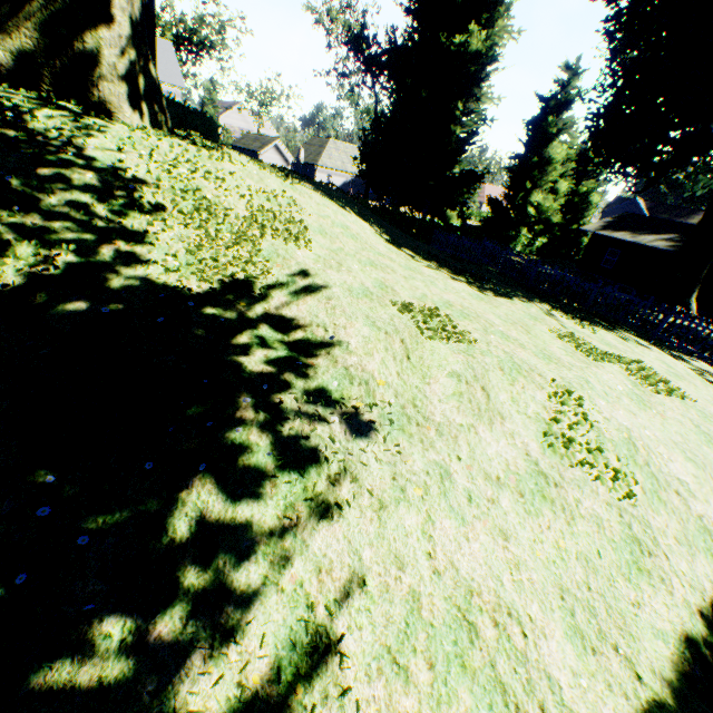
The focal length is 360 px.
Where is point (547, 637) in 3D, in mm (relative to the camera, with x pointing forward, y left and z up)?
(3639, -1950, -2871)

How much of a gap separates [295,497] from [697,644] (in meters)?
4.91

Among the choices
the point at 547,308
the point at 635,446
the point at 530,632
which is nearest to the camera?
the point at 530,632

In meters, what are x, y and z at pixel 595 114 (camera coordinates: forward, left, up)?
(24.56, -16.46, 16.69)

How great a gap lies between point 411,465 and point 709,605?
4.28m

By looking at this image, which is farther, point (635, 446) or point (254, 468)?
point (635, 446)

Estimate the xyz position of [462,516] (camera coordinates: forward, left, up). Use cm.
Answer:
(404, -121, -181)

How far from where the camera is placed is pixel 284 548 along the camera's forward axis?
3.30 meters

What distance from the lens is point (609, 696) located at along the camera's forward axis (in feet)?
11.4

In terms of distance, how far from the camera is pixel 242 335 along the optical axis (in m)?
5.13

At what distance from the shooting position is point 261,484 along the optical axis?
361 centimetres

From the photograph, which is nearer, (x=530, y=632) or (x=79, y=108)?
(x=530, y=632)

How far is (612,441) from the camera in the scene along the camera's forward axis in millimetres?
5445

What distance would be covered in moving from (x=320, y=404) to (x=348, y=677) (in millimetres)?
2569

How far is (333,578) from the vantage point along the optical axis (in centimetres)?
329

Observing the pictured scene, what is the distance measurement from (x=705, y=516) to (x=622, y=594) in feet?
7.85

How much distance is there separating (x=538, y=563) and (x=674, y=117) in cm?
2946

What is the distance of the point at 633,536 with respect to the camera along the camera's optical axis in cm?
470

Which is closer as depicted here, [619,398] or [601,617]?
[601,617]

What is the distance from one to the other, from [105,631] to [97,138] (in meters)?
8.69

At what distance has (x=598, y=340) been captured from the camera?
9.75 metres

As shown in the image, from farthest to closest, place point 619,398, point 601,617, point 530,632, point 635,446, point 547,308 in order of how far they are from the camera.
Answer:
point 547,308 > point 619,398 > point 635,446 > point 601,617 > point 530,632

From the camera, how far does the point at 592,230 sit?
3166cm
